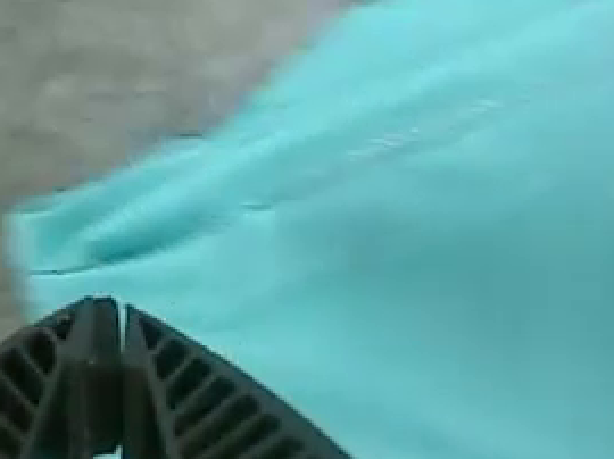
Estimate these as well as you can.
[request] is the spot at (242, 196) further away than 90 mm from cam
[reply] yes
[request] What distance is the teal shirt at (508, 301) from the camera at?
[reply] 220 mm from the camera.
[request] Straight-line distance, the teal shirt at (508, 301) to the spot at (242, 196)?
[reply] Around 60 mm, point to point.
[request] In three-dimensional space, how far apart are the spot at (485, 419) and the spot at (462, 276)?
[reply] About 30 mm.
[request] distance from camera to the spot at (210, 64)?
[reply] Roughly 205 mm from the viewpoint.
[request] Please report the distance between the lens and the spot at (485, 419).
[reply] Roughly 222 mm.
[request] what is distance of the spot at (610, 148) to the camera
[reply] 217 mm, roughly.
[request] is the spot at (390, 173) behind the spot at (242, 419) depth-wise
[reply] yes
